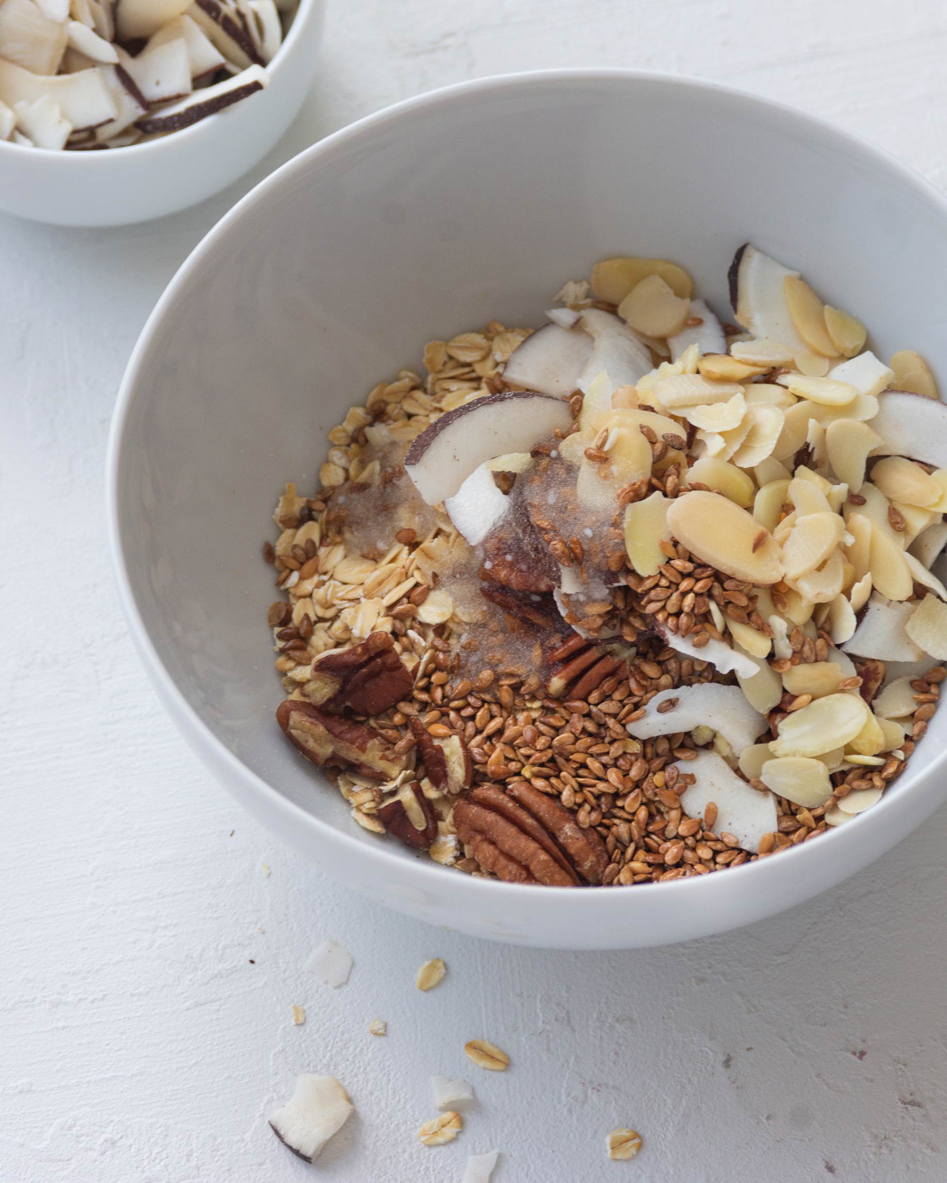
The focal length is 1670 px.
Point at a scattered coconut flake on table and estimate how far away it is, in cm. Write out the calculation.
Location: (312, 1115)
Edge pixels: (289, 1148), (335, 1079)
Size in the image = sqrt((335 - 289)^2 + (1148 - 1079)^2) = 83 px
Physical size ≈ 1.6 cm
Distance = focal length * physical size / size in the image = 1670 * 1.6 / 83 = 32.2 cm
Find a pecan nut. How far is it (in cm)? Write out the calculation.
Location: (528, 836)
Edge pixels: (455, 805), (604, 869)
Size in the image = sqrt((604 - 455)^2 + (869 - 805)^2) = 162 px
Physical size ≈ 3.0 cm
Distance = focal length * physical size / size in the image = 1670 * 3.0 / 162 = 30.9 cm
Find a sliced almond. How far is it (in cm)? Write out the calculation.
Location: (725, 537)
Edge pixels: (673, 500), (782, 576)
Size in the image = sqrt((782 - 673)^2 + (576 - 500)^2) = 133 px
Physical size ≈ 2.4 cm
Distance = focal length * physical size / size in the image = 1670 * 2.4 / 133 = 30.1 cm
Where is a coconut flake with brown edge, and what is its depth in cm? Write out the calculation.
Location: (479, 438)
Edge pixels: (407, 473), (560, 399)
Size in the image = sqrt((560 - 407)^2 + (473 - 399)^2) = 170 px
Physical size ≈ 3.3 cm
Distance = focal length * physical size / size in the image = 1670 * 3.3 / 170 = 32.4 cm
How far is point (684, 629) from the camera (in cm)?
29.9
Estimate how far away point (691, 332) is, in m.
0.341
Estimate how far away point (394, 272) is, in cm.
34.5
